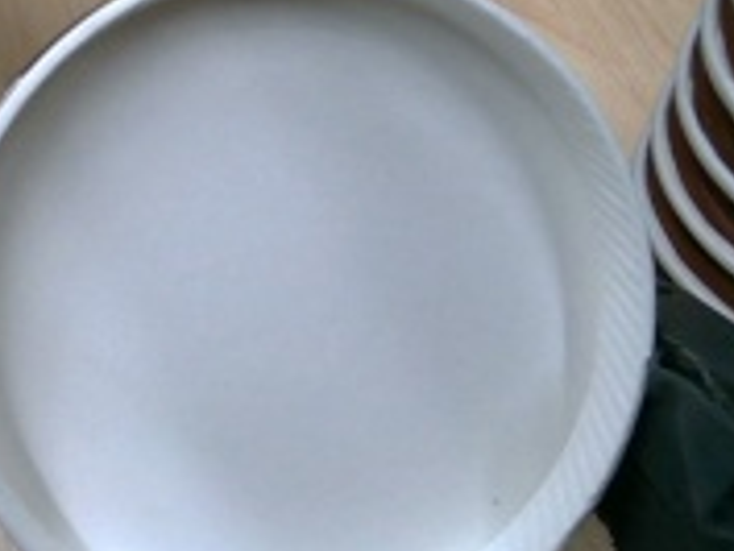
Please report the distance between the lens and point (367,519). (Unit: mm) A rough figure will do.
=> 91 mm
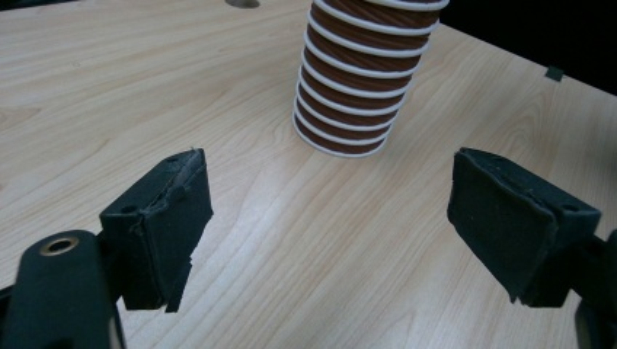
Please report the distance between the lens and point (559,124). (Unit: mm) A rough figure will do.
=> 363 mm
